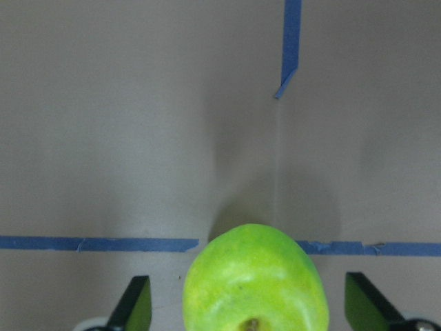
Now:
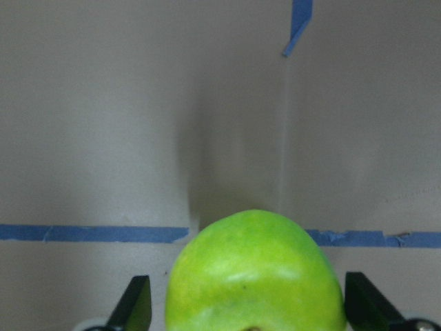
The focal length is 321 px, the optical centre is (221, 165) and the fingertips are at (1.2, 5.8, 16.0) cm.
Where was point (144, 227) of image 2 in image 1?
[161, 239]
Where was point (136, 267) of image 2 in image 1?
[154, 273]
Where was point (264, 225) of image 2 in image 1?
[254, 237]
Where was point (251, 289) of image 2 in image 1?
[246, 288]
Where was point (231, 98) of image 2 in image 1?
[234, 133]
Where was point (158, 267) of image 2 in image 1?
[173, 273]
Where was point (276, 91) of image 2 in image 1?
[270, 127]
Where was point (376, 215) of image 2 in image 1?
[355, 229]
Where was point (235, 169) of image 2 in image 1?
[237, 191]
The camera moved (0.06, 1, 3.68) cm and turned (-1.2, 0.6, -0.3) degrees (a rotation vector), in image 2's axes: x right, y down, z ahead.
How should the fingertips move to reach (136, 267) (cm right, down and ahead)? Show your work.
In image 1: (154, 273)
Lens distortion: small
Without the rotation = (154, 273) rotated by (1.2, -0.6, 0.3) degrees = (150, 265)
Shift in x = 150 - 136 = 14 px
Pixels from centre = 150 - 221 = -71 px
Depth = (focal length · move right - pixels from centre · move ahead) / shift = (321 · 0.06 - (-71) · 3.68) / 14 = (19.26 - (-261.28)) / 14 = 280.54 / 14 = 20.0 cm
Right of the camera = (x - centre x) · depth / focal length = (136 - 221) · 20.0 / 321 = -5.3 cm
Down from the camera = (y - centre y) · depth / focal length = (267 - 165) · 20.0 / 321 = 6.4 cm
Offset = (right, down, depth) - fingertips = (-5.3, 6.4, 20.0) - (1.2, 5.8, 16.0) = (-6.5, 0.6, 4.0) cm
Is that point where the fingertips would close? no
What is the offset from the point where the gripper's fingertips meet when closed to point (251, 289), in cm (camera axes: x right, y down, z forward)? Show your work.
In image 1: (246, 288)
Lens distortion: small
Without the rotation = (246, 288) rotated by (1.2, -0.6, 0.3) degrees = (242, 280)
Shift in x = 242 - 251 = -9 px, too small to triangulate
Depth by eye ≈ 13.4 cm
Right of the camera = (x - centre x) · depth / focal length = (251 - 221) · 13.4 / 321 = 1.3 cm
Down from the camera = (y - centre y) · depth / focal length = (289 - 165) · 13.4 / 321 = 5.2 cm
Offset = (right, down, depth) - fingertips = (1.3, 5.2, 13.4) - (1.2, 5.8, 16.0) = (0.1, -0.6, -2.6) cm
Is that point where the fingertips would close? maybe
